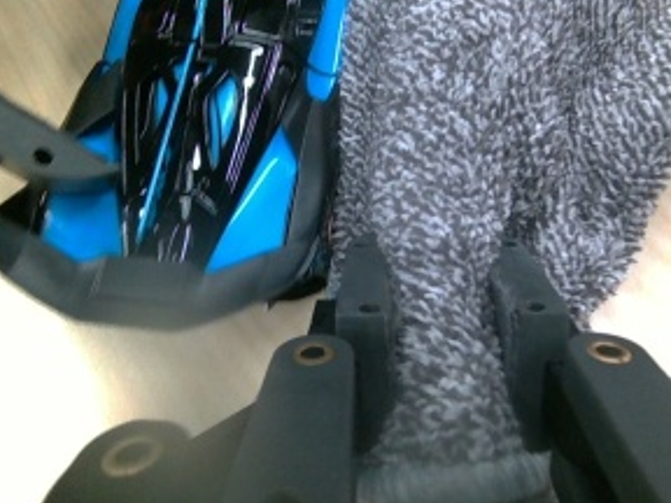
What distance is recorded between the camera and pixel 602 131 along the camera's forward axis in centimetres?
8.3

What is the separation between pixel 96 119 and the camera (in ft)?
0.390

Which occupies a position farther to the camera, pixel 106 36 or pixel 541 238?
pixel 106 36

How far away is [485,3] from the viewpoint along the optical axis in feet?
0.275

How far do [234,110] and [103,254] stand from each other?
0.039m

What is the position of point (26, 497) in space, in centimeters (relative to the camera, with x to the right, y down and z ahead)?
(-6.9, 5.5, 12.2)

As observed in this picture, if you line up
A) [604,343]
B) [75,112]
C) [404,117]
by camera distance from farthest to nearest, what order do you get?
[75,112] > [404,117] > [604,343]

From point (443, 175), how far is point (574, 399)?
4.0cm

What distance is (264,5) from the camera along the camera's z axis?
11.7cm

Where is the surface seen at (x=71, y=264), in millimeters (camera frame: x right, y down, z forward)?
(-50, 2, 103)

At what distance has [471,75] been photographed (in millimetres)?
85

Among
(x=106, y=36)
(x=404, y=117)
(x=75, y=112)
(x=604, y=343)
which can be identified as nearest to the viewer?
(x=604, y=343)

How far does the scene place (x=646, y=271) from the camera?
11.3cm

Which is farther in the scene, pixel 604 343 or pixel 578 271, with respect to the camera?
pixel 578 271

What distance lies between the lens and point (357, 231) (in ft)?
0.315

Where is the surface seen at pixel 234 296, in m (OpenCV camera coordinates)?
(-0.018, 0.008, 0.093)

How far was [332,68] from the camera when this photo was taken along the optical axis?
10.7 cm

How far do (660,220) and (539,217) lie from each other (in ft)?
0.165

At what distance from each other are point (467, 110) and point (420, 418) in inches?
2.00

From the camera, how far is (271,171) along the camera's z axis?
0.108m

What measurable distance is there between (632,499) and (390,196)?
5.6 centimetres

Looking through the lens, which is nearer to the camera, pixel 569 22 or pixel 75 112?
pixel 569 22

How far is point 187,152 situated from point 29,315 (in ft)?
0.216
